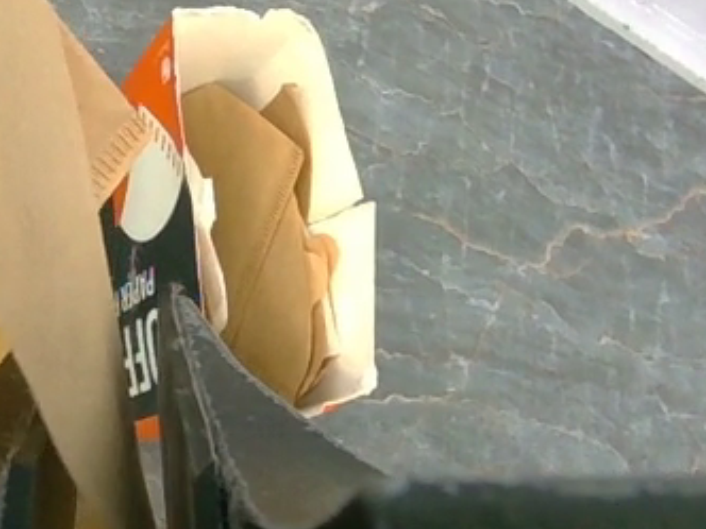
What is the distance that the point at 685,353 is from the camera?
0.560m

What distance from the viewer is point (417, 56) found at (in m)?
0.521

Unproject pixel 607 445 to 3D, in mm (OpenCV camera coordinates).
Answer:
(124, 91, 518)

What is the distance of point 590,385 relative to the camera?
523 mm

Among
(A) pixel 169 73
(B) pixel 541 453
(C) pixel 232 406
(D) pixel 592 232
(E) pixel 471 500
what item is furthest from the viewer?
(D) pixel 592 232

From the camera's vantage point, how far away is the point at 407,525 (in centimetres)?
3.5

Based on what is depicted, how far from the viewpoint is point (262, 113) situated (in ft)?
1.201

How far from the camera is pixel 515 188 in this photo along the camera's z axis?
53.1 cm

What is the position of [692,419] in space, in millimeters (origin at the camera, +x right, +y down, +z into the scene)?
(174, 81, 551)

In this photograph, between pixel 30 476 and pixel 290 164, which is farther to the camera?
pixel 290 164

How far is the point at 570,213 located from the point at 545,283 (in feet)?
0.155

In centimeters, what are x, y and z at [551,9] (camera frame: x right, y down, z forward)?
(11.4, -15.2, 57.9)

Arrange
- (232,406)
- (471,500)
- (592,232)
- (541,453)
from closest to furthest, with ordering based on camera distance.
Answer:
(471,500)
(232,406)
(541,453)
(592,232)

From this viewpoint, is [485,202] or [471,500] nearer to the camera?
[471,500]

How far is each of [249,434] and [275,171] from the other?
0.258 metres

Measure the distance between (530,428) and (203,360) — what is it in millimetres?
404

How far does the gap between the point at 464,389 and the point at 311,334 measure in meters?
0.176

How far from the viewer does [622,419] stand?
0.527 metres

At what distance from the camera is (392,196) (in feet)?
1.609

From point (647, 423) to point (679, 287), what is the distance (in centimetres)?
8.4

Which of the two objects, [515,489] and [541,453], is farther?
[541,453]

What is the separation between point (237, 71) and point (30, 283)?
28.3cm

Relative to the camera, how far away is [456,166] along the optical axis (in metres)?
0.515
